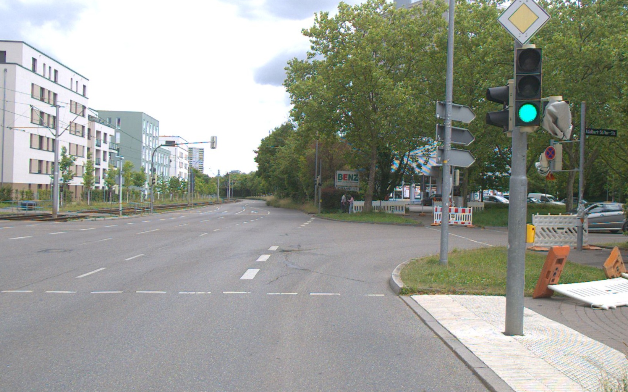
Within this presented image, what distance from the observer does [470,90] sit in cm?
4528

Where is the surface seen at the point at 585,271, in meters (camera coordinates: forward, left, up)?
(12.44, -5.50, -1.46)

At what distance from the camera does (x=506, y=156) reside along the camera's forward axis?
191ft

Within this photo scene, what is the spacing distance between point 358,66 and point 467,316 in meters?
33.9

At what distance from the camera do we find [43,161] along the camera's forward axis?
77.8 metres

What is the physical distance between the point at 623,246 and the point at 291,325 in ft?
20.9

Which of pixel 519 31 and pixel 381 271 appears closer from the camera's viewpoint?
pixel 519 31

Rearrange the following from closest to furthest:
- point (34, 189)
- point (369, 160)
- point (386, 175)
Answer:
point (369, 160), point (386, 175), point (34, 189)

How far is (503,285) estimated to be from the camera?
33.6ft

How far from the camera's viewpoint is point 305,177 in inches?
2314

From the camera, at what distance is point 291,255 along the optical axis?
1585cm

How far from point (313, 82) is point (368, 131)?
6253mm

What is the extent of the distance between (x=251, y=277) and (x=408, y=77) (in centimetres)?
3485

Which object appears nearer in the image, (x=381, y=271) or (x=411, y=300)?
(x=411, y=300)

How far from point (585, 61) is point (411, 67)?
15577 mm

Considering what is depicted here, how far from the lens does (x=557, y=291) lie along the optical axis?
32.3ft

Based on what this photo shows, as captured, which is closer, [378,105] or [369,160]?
[378,105]

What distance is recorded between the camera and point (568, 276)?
35.9 ft

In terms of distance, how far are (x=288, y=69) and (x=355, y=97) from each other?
5432 millimetres

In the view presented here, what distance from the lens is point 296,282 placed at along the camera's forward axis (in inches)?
440

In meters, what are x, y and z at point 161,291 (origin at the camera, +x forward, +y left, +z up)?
(9.87, 2.44, -1.45)

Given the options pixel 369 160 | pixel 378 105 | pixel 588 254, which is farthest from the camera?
pixel 369 160

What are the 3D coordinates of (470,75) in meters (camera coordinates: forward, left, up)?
(42.44, -10.78, 7.92)
